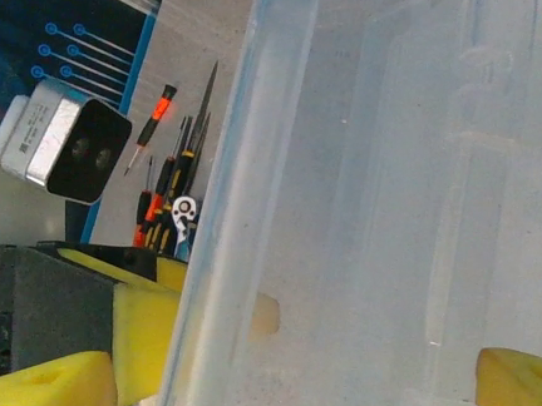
**What's the spatial distance between pixel (157, 267) and pixel (156, 119) (mm)? Reply in plain English.**
Close to 451 millimeters.

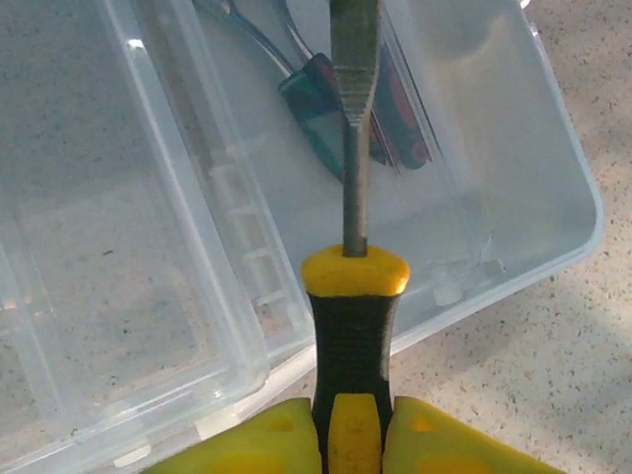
**What's the spatial distance between pixel (456, 50) and pixel (586, 34) (mm)? Reply in plain English.**
Close to 141 millimeters.

